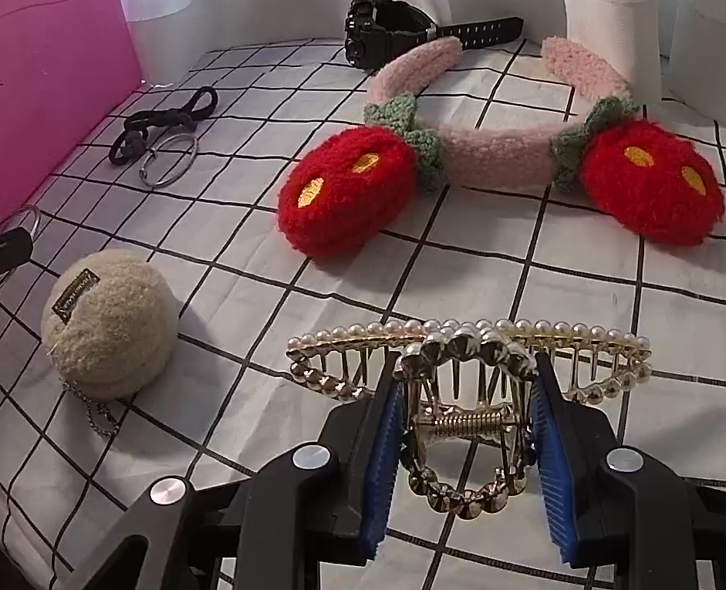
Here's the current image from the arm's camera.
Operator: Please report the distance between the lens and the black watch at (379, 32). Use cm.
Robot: 27.7 centimeters
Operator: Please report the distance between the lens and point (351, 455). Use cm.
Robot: 8.6 centimeters
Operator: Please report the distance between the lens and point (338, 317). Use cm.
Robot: 18.8 centimeters
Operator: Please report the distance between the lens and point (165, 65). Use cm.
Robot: 38.0 centimeters
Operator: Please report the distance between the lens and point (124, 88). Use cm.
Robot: 38.7 centimeters
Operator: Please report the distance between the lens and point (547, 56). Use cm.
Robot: 26.9 centimeters
